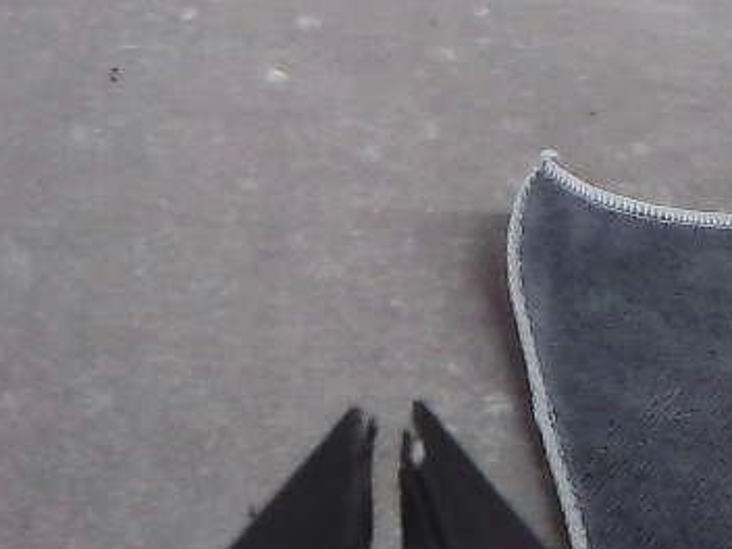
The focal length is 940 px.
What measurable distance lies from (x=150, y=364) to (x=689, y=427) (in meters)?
0.169

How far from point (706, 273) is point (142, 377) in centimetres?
22.0

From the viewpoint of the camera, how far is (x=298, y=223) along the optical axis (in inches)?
14.51

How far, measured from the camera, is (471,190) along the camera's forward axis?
1.327 feet

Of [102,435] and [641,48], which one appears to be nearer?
[102,435]

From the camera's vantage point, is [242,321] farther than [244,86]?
No

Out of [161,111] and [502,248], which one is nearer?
[502,248]

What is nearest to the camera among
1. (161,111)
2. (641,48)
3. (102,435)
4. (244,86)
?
(102,435)

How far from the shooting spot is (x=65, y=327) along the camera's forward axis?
307mm

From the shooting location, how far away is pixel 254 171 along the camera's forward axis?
39.6 cm

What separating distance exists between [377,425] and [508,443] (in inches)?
6.79

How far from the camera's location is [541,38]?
0.556 meters

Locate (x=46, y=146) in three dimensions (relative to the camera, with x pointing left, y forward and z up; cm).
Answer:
(13.2, 39.2, 5.3)

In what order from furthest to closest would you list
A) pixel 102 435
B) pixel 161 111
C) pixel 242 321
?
pixel 161 111, pixel 242 321, pixel 102 435

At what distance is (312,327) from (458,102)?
0.638 ft

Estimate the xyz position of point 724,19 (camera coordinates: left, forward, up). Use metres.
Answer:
(-0.239, 0.618, 0.170)

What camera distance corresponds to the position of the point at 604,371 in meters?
0.316

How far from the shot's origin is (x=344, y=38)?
0.522m

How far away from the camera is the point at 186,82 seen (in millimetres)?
455

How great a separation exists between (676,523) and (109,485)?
0.153m

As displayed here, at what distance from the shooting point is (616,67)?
533 millimetres

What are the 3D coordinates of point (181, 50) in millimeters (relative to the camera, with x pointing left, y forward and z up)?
(95, 481, 115)

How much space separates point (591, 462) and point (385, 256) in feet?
0.381
